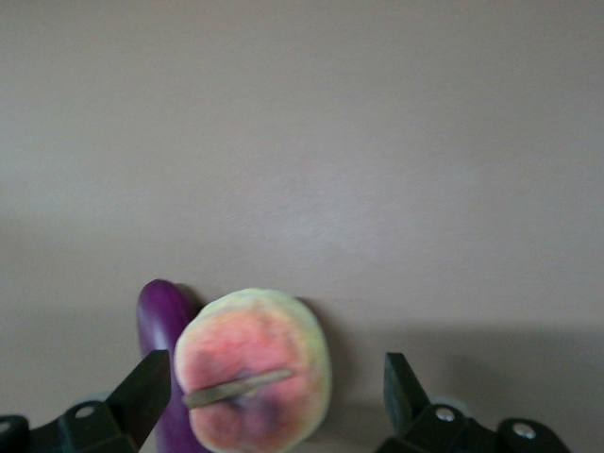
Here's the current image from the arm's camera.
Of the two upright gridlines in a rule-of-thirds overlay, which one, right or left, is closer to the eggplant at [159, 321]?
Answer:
left
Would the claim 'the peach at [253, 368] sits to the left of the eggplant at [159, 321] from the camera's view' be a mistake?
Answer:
yes
